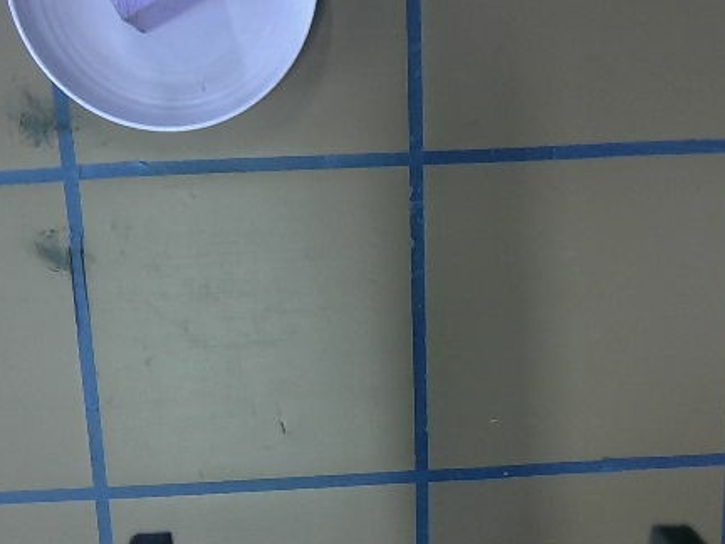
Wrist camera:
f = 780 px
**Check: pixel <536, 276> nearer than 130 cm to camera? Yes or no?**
yes

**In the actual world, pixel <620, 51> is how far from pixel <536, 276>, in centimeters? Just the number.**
16.6

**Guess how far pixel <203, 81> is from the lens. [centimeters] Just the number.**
52.0

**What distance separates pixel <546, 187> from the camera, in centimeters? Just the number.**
55.1

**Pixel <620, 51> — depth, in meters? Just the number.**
0.536

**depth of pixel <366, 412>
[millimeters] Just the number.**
576

